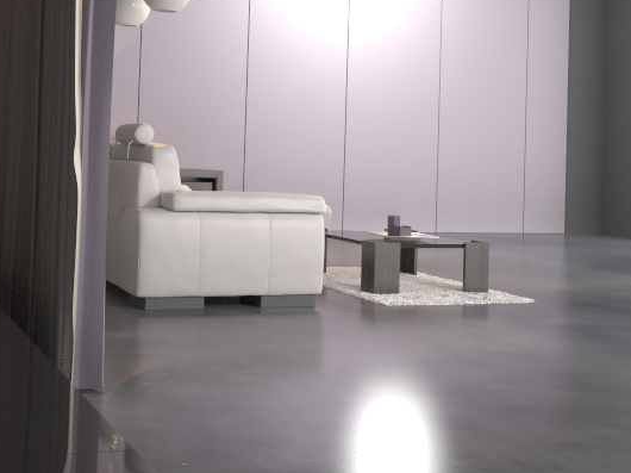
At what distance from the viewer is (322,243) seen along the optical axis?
16.8 ft

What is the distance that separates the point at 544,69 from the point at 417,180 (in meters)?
1.83

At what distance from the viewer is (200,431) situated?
112 inches

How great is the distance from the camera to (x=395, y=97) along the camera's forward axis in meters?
10.0

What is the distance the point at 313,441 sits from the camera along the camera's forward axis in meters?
2.81

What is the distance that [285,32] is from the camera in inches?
374

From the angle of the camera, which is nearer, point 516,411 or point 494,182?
point 516,411

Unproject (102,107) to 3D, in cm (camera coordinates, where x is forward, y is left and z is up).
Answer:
(309, 63, 38)

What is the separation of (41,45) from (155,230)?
5.46ft

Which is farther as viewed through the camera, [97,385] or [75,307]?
[97,385]

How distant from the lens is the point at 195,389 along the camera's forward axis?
3322mm

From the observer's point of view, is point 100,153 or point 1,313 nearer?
point 1,313

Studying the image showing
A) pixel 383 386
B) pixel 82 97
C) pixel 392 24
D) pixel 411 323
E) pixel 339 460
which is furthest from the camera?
pixel 392 24

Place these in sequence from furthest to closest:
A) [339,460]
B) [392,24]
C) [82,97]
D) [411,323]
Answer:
[392,24] → [411,323] → [82,97] → [339,460]

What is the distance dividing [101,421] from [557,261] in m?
6.61

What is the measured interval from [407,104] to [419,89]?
7.5 inches

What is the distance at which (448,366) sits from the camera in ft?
12.7

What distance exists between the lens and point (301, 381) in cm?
350

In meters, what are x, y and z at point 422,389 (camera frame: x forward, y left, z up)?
(3.49, -0.34, -0.48)

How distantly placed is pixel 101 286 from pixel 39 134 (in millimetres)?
524

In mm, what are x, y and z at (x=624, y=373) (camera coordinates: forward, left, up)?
(3911, -1085, -473)

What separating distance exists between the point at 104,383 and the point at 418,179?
23.4 ft

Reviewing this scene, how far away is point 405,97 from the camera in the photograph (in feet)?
33.0
